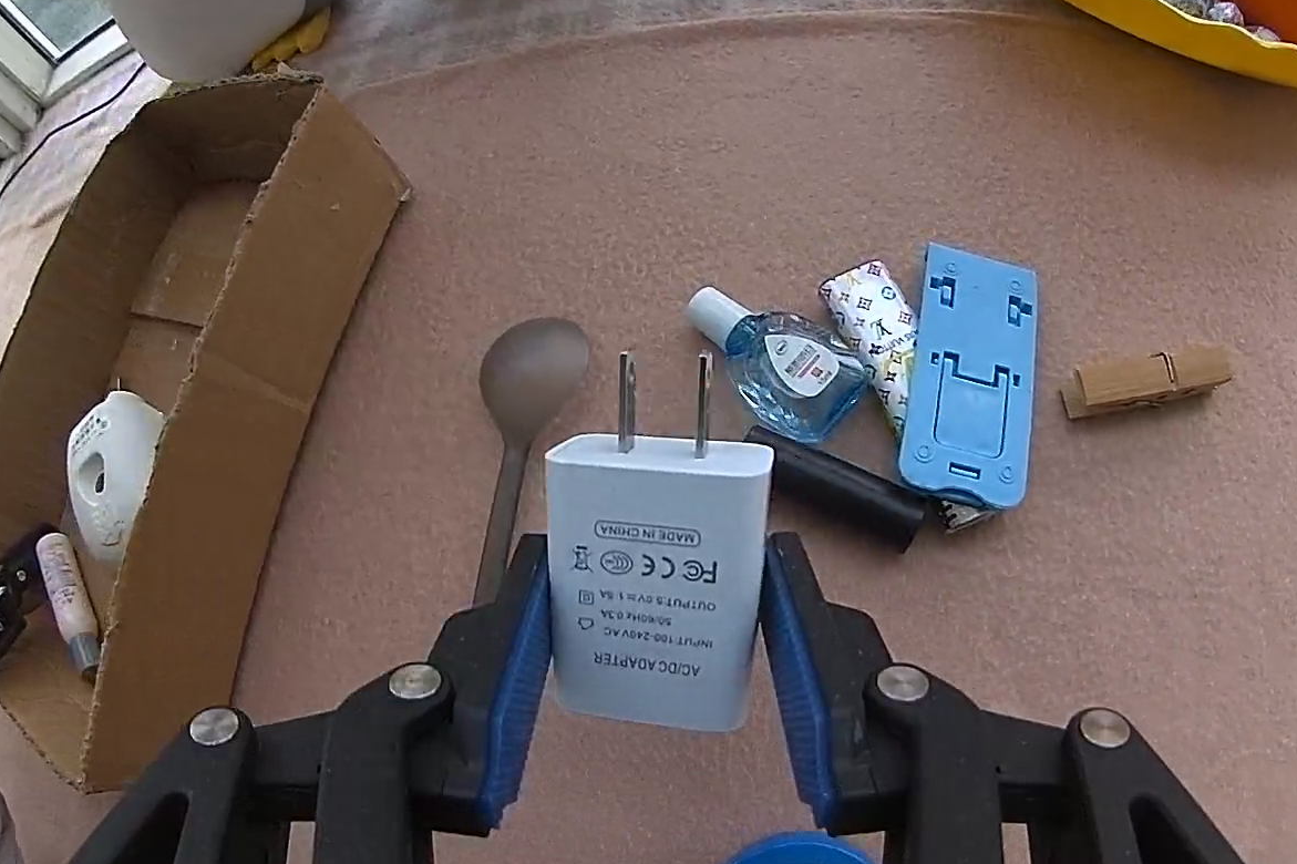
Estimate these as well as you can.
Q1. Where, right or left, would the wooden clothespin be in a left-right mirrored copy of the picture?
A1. Left.

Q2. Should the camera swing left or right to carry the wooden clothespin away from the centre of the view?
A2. Left.

